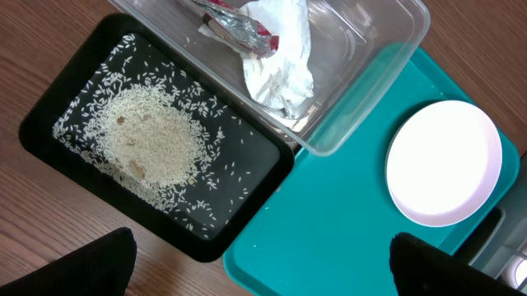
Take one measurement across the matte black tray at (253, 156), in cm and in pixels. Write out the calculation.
Physical size ≈ 29.7 cm
Edge pixels: (62, 70), (251, 218)
Size in pixels = sqrt((251 - 62)^2 + (218 - 70)^2) = 240 px
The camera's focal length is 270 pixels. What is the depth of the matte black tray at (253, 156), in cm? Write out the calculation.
Depth = focal length * physical size / size in pixels = 270 * 29.7 / 240 = 33.4 cm
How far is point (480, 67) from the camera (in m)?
0.39
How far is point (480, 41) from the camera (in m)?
0.39
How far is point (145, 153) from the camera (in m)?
0.34
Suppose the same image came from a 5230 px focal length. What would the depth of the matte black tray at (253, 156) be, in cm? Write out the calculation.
Depth = focal length * physical size / size in pixels = 5230 * 29.7 / 240 = 647.2 cm
